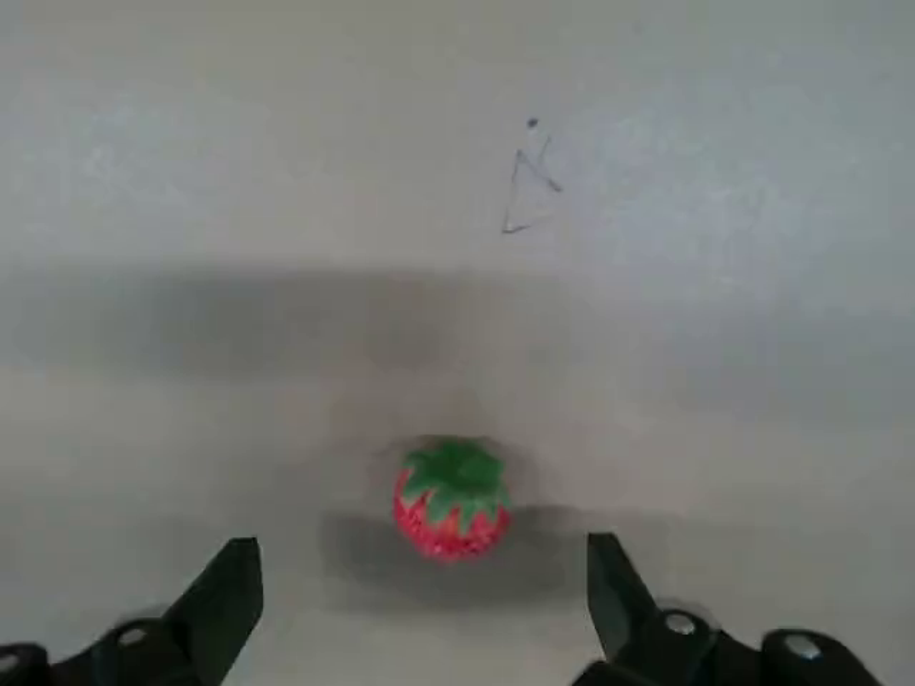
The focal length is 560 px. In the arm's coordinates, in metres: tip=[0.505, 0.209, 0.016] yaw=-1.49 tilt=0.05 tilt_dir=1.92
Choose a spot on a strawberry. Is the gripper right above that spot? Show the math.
Strawberry: at (449, 493)
Where the gripper would land: (429, 539)
Gap right in the picture ≈ 0.006 m
Gap up in the picture ≈ 0.016 m
Picture right, in the arm's axes = (cos(yaw), sin(yaw)) = (cos(-1.49), sin(-1.49)) = (0.081, -0.997)
Picture up, in the arm's axes = (-sin(yaw), cos(yaw)) = (0.997, 0.081)
Move = gap right * picture right + gap up * picture up = 0.006 * (0.081, -0.997) + 0.016 * (0.997, 0.081) = (0.016, -0.005) m
New position = tip + move = (0.505, 0.209) + (0.016, -0.005) = (0.521, 0.204) m
Distance to move = sqrt(0.016^2 + (-0.005)^2) = 0.017 m
Lined up (within 0.02 m)? 0.017 < 0.02, so yes
